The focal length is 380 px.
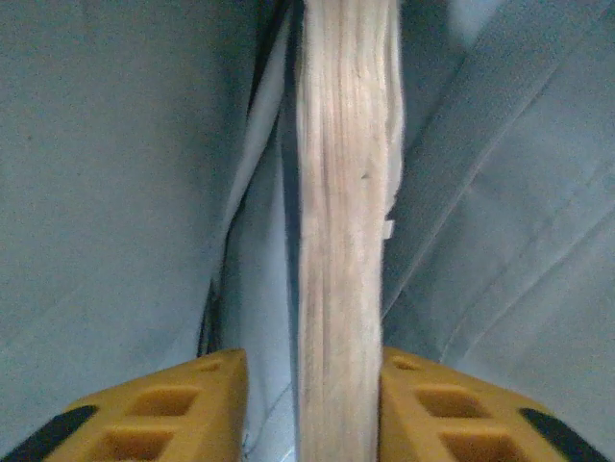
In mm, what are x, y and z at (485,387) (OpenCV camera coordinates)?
(34, 30, 71)

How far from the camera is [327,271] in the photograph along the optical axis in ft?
0.209

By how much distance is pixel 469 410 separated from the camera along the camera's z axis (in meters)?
0.071

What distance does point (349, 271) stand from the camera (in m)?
0.064

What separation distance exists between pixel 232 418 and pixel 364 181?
0.184 feet

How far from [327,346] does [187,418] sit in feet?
0.085

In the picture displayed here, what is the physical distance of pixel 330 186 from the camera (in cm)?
6.1

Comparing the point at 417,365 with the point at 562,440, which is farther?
the point at 417,365

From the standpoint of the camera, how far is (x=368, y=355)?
0.222 ft

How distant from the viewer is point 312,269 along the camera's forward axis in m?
0.063

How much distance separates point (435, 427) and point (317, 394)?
20mm

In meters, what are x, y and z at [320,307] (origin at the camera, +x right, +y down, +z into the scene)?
(0.003, 0.013, 0.064)

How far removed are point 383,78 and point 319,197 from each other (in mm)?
22

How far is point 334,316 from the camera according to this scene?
6.5 cm

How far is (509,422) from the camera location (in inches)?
2.38

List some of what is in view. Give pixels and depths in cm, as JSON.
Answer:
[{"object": "book pages", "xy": [346, 242], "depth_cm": 6.3}]
